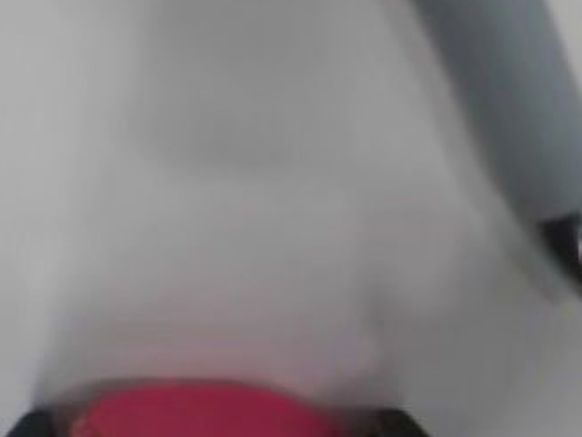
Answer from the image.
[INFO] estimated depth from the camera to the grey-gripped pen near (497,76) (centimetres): 9
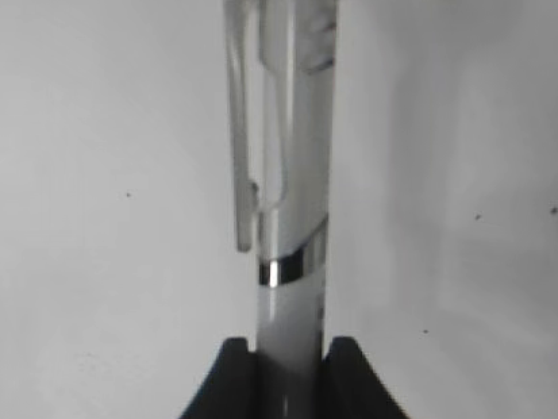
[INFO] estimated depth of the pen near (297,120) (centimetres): 9
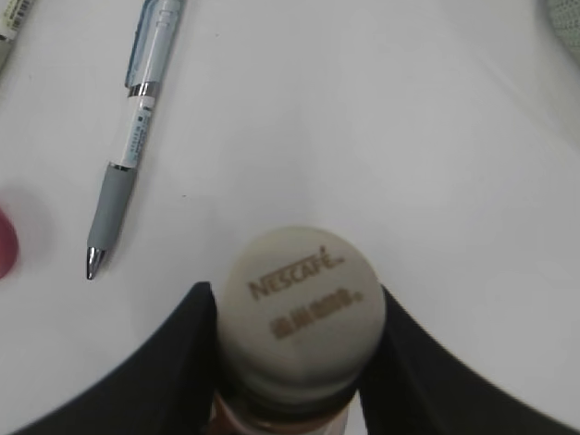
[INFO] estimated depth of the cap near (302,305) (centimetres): 8
